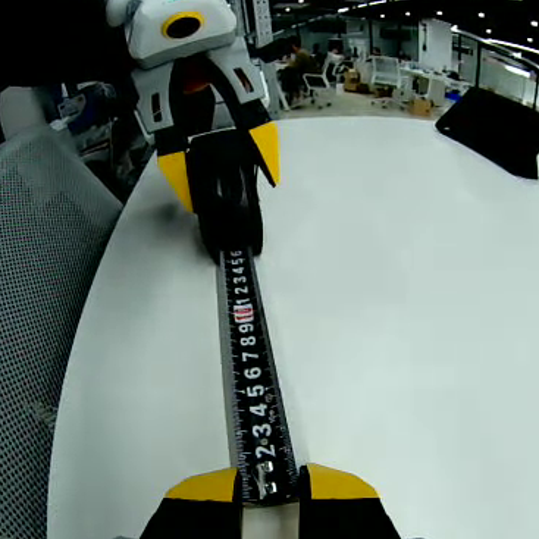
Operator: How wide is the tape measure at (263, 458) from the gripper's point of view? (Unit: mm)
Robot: Approximately 25 mm.
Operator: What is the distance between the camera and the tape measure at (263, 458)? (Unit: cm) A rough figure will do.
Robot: Approximately 12 cm.
